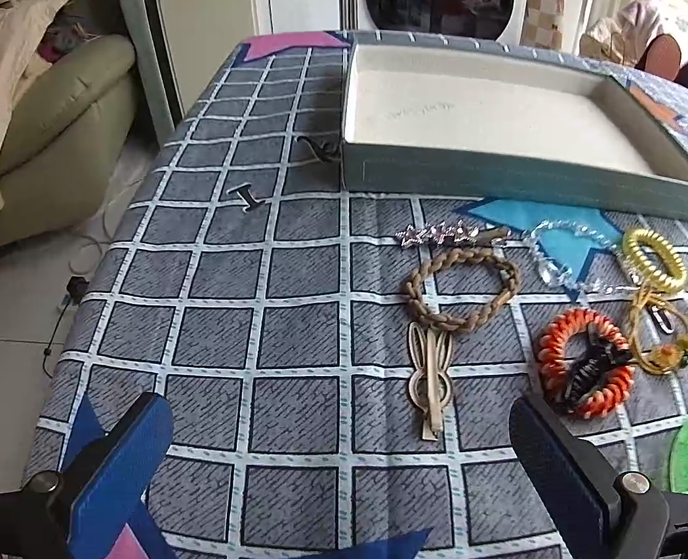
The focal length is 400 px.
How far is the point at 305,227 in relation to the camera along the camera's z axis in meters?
0.232

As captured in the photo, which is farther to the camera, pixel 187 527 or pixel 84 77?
pixel 84 77

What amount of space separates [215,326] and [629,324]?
0.703 ft

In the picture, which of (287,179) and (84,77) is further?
(84,77)

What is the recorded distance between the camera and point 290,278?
0.683ft

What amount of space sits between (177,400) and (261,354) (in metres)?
0.045

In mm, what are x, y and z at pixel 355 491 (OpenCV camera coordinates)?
(4, 81, 139)

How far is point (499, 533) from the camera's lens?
122mm

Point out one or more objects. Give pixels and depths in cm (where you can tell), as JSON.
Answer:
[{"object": "braided brown bracelet", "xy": [460, 288]}, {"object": "silver sparkly clip", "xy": [440, 234], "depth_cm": 21.5}, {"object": "empty teal tray", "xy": [525, 188], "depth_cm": 23.4}, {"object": "rabbit hair clip", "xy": [429, 386], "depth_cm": 16.2}, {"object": "crystal bead bracelet", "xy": [565, 250]}]

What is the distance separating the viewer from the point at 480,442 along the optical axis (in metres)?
0.149

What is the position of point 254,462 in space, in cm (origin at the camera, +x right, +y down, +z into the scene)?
(-3.6, 7.4, 14.9)

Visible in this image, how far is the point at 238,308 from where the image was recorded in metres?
0.199

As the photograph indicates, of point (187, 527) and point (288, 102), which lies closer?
point (187, 527)

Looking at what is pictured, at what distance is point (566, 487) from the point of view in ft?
0.235

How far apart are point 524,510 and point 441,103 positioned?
1.023ft

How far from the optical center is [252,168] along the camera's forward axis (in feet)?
0.904

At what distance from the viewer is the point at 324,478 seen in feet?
0.469

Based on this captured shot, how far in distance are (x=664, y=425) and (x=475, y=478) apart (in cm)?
10.5
